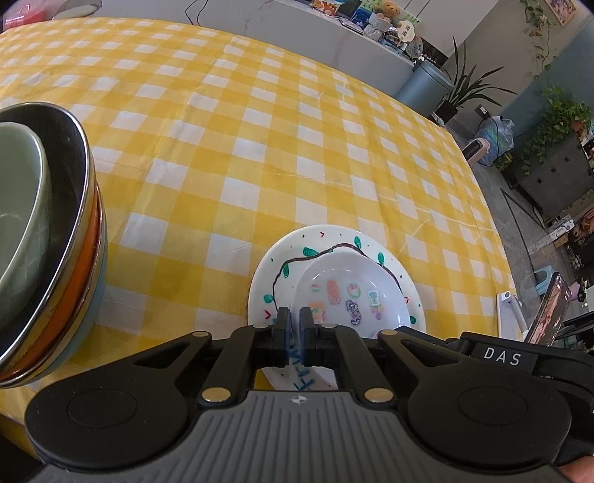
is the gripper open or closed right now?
almost fully closed
Between the small plate located at (353, 293) and the vine plate located at (297, 253), what's the distance?
About 49 millimetres
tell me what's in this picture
a black gripper reaches over a table with a yellow and white checked cover, where a decorated white dish sits on a larger one beside some nested bowls, with plants in the background.
From the camera, how far is the checked cloth located at (259, 148)?
About 250 millimetres
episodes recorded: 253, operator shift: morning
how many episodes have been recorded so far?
253 episodes have been recorded so far.
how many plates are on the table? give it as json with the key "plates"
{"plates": 2}
Give me the range from the camera to the vine plate located at (297, 253).
About 190 millimetres
